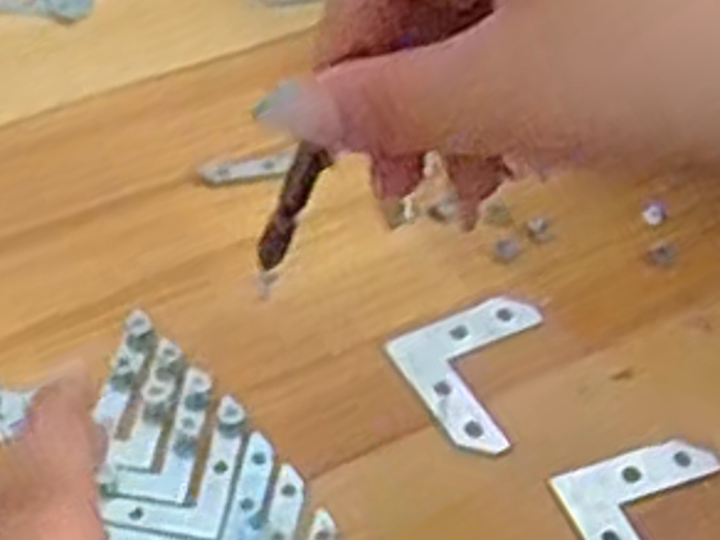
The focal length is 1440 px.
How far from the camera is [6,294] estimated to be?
393mm

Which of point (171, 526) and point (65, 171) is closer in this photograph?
point (171, 526)

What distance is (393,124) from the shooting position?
0.284m

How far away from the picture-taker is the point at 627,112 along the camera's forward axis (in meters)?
0.261

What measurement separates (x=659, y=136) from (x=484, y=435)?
0.129m

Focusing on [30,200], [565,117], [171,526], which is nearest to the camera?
[565,117]

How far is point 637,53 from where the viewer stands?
259mm

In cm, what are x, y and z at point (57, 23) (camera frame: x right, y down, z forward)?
(-9.9, -8.0, 47.0)

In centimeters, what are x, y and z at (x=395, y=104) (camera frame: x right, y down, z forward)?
(0.7, -3.2, 28.2)

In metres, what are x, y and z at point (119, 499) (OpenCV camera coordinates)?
(-0.058, 0.055, 0.346)

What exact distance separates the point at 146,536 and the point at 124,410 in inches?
1.49

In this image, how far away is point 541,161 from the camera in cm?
27.1

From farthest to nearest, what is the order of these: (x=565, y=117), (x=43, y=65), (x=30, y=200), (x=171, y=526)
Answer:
1. (x=43, y=65)
2. (x=30, y=200)
3. (x=171, y=526)
4. (x=565, y=117)

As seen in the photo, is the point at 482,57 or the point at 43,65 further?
the point at 43,65

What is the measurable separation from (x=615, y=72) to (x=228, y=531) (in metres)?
0.150

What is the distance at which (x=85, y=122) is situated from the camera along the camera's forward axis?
0.436 metres

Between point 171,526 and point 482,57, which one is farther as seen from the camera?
point 171,526

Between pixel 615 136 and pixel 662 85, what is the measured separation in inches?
0.49

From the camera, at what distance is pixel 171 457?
35.5 centimetres

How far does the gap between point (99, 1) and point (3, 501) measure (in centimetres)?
25.0

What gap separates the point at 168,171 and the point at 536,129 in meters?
0.178

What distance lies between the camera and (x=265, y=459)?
1.170 feet

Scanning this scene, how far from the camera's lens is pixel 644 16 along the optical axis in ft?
0.849
